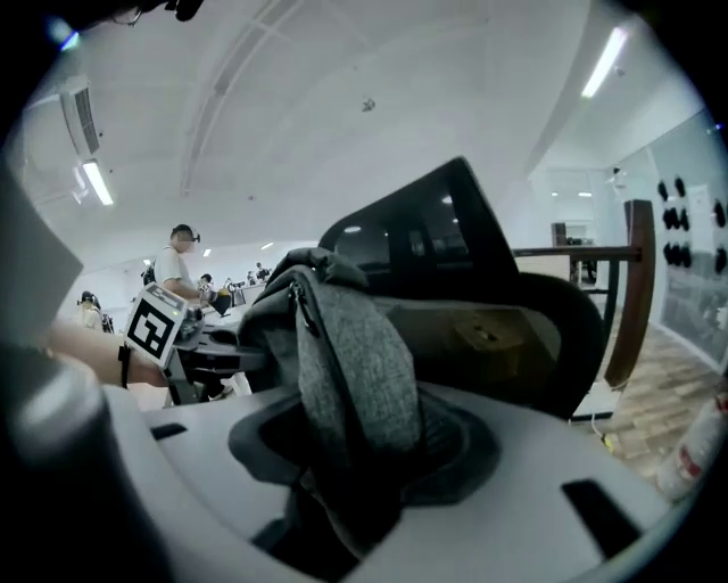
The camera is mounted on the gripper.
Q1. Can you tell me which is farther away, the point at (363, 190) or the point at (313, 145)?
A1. The point at (363, 190)

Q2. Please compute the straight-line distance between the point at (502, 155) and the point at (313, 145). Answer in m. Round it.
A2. 3.8 metres

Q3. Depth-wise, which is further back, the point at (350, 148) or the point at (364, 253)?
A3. The point at (350, 148)

